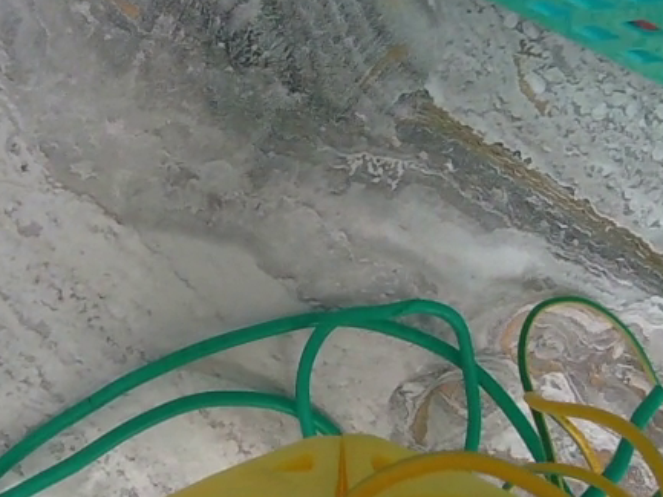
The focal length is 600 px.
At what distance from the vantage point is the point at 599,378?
0.450 feet

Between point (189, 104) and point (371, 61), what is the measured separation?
38mm

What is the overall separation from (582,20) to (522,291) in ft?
0.18

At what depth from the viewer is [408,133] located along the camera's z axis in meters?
0.12

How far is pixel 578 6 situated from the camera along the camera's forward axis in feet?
0.33

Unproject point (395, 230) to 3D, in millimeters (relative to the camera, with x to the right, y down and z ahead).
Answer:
(13, -4, 125)

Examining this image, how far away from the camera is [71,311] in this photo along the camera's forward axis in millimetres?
113

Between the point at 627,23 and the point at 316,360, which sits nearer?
the point at 627,23

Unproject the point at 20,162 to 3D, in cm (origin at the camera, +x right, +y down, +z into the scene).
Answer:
(-5.7, -1.6, 11.0)

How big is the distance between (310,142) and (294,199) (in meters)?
0.01

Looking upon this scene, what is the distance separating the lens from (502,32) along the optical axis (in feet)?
0.42

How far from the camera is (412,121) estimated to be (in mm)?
124

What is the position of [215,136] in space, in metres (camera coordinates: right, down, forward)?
(-0.023, -0.022, 0.117)

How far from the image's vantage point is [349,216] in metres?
0.12

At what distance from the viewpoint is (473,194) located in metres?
0.13

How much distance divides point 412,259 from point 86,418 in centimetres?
7.2

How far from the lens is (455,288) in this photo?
129 mm

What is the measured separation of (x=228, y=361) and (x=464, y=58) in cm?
7.9

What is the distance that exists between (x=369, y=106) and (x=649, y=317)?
0.08 metres

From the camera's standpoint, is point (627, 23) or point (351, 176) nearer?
point (627, 23)

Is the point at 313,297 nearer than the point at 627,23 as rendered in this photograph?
No
